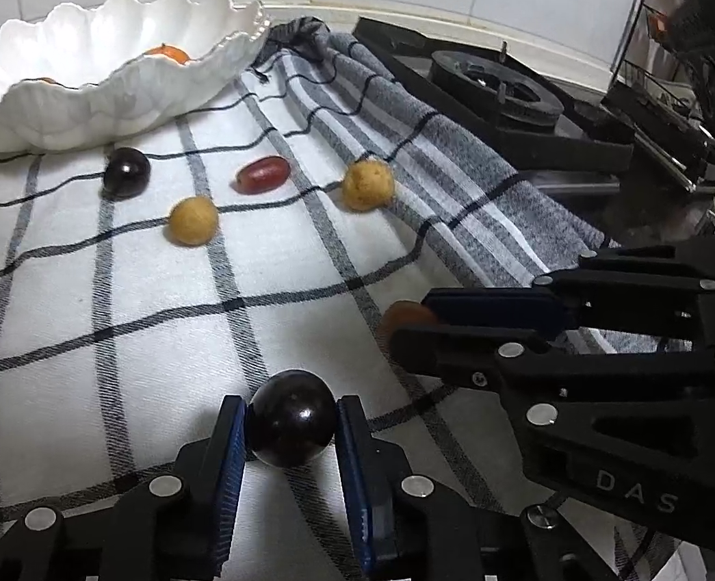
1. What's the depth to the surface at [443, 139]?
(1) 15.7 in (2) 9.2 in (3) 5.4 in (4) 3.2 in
(2)
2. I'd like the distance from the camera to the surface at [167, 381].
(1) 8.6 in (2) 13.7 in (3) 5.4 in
(3)
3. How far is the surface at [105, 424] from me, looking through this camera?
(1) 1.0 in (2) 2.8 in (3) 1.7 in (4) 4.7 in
(4)
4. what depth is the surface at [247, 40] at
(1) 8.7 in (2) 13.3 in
(1)
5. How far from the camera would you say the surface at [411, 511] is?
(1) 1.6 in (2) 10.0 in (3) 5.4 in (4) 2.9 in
(4)
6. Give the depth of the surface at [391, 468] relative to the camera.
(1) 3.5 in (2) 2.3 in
(1)
